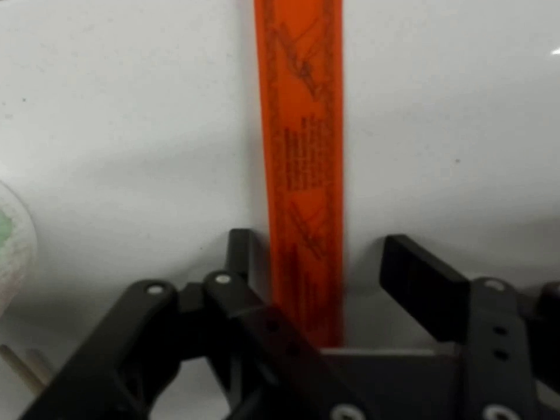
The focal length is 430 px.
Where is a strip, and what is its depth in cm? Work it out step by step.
Location: (305, 151)
Endpoints: (265, 174), (343, 172)
Size in the image = sqrt((343 - 265)^2 + (174 - 172)^2) = 78 px
Physical size: about 2.7 cm
Depth = focal length * physical size / size in the image = 430 * 2.7 / 78 = 14.9 cm
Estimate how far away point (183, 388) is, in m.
0.192
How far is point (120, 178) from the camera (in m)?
0.156
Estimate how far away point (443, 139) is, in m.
0.142
